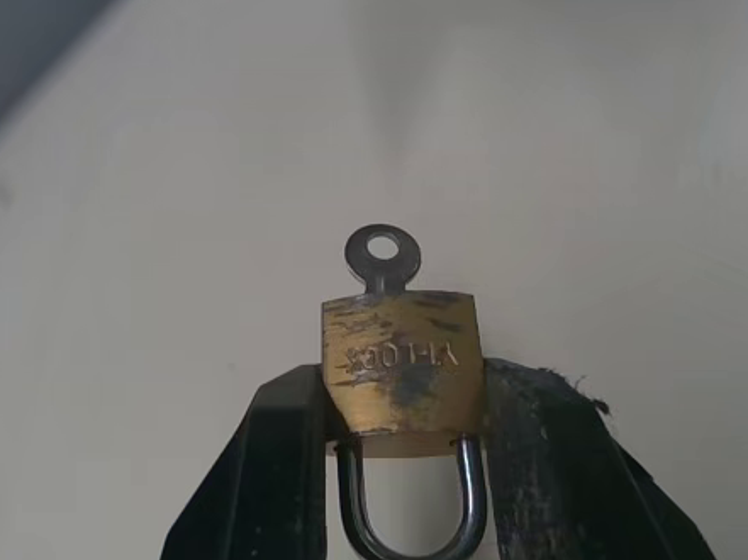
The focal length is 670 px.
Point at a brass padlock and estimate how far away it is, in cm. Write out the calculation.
Pixel: (402, 357)
Opposite edges: (335, 402), (484, 400)
Size in pixels = √((484 - 335)² + (402 - 400)²) = 149 px
Actual size ≈ 2.0 cm
Depth = focal length × actual size / size in pixels = 670 × 2.0 / 149 = 9.0 cm
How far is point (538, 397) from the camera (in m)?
0.078
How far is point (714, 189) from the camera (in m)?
0.124
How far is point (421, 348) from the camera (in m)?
0.093
